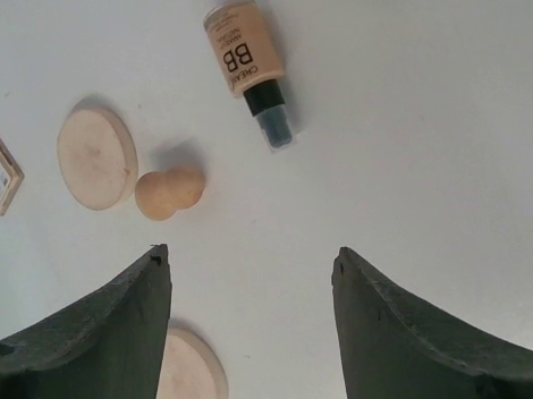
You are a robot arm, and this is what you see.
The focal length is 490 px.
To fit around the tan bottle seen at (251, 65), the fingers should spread 3.6 cm.
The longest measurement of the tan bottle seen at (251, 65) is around 9.3 cm.
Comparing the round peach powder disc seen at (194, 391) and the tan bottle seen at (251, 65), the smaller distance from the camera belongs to the tan bottle.
